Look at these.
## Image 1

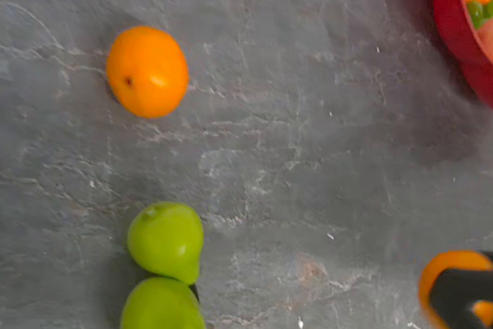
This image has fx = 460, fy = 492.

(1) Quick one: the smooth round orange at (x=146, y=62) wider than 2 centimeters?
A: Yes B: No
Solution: A
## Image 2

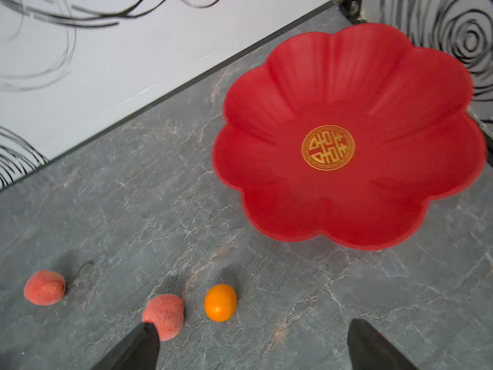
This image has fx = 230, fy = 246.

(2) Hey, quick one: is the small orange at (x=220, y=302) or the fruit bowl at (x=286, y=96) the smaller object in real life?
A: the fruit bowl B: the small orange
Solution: B
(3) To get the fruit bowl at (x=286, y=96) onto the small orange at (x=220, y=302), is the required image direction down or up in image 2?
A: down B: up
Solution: A
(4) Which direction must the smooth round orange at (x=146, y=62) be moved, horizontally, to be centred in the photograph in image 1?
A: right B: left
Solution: A
